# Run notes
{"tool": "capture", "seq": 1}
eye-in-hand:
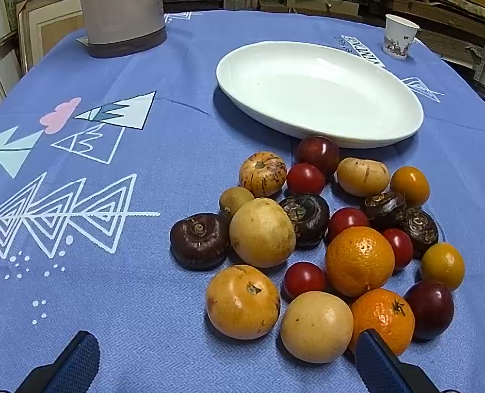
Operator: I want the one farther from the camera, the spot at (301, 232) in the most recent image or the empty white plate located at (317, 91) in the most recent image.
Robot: The empty white plate located at (317, 91) in the most recent image
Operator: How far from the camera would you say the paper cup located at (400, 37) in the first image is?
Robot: About 530mm
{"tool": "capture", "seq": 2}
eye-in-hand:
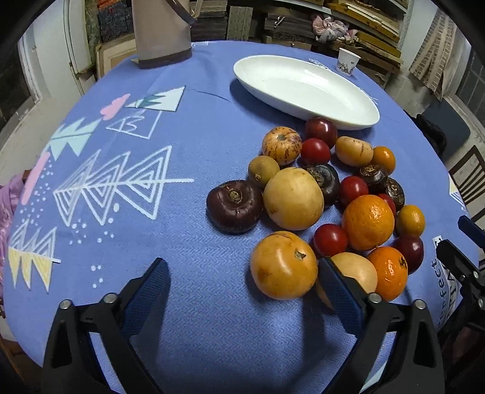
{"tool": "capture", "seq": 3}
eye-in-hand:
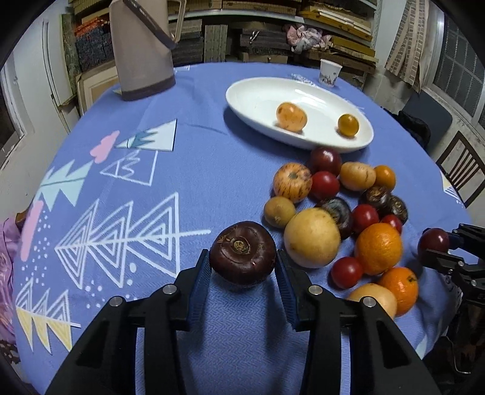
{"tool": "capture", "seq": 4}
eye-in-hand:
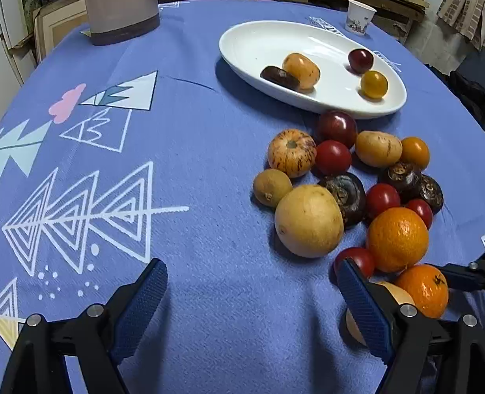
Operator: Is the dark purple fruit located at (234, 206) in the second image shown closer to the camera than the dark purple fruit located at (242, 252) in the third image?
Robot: No
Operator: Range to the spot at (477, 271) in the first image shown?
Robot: About 220mm
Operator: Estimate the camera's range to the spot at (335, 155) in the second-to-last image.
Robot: About 186mm
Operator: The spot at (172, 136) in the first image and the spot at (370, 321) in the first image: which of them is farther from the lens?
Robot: The spot at (172, 136) in the first image
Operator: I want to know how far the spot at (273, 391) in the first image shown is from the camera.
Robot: About 159mm
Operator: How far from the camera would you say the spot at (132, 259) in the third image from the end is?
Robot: About 124mm
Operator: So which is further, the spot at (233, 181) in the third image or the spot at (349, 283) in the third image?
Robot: The spot at (233, 181) in the third image
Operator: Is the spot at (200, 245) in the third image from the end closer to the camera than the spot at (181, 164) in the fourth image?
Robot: Yes
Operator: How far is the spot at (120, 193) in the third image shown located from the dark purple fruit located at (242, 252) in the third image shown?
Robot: About 168mm
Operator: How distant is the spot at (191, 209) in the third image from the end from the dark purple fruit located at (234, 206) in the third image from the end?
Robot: About 41mm
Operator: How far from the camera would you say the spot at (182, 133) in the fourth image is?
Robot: About 219mm
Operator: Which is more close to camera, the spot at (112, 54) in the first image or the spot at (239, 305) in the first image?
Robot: The spot at (239, 305) in the first image
